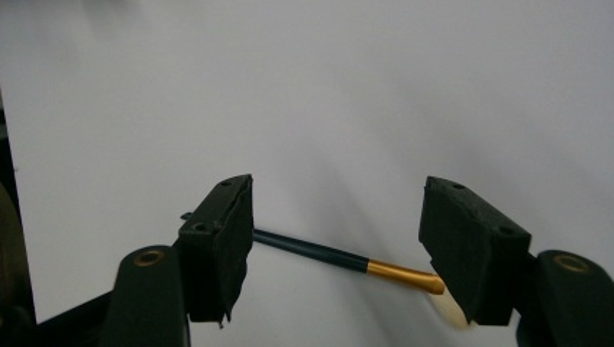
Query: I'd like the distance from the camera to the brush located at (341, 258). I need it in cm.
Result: ~15.8 cm.
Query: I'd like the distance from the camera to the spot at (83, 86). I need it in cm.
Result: ~25.2 cm.
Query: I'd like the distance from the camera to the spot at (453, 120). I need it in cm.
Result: ~17.8 cm.
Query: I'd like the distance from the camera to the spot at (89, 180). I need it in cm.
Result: ~21.4 cm.
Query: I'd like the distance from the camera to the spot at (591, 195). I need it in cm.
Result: ~15.1 cm.
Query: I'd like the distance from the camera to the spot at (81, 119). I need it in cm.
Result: ~23.7 cm.
